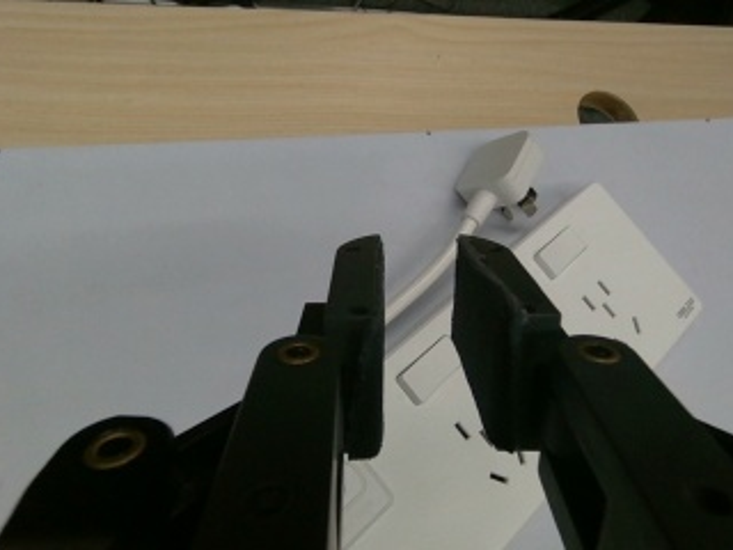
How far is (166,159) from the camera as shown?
23.0 centimetres

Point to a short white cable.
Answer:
[427,273]

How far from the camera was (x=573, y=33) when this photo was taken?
34.7 centimetres

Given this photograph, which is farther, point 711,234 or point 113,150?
point 711,234

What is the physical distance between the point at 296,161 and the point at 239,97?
0.060m

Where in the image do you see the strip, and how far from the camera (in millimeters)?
(587,285), 231 millimeters

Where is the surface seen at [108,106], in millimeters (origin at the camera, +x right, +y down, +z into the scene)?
(-129, -85, 254)

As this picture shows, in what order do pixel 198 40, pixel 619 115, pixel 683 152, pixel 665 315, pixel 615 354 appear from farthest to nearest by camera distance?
pixel 619 115 → pixel 683 152 → pixel 198 40 → pixel 665 315 → pixel 615 354

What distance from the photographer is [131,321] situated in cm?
20.6

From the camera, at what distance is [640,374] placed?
67 mm

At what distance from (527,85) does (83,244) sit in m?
0.275

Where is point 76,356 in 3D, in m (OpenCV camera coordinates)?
(-0.113, 0.032, 0.198)

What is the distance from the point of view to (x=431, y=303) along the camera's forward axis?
0.236 meters

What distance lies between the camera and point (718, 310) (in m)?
0.274

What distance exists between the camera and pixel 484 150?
0.841 feet

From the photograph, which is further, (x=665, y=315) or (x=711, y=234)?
(x=711, y=234)

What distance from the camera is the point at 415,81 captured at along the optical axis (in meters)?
0.303

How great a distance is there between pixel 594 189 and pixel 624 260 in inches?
1.54

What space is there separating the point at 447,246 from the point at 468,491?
10.3 cm
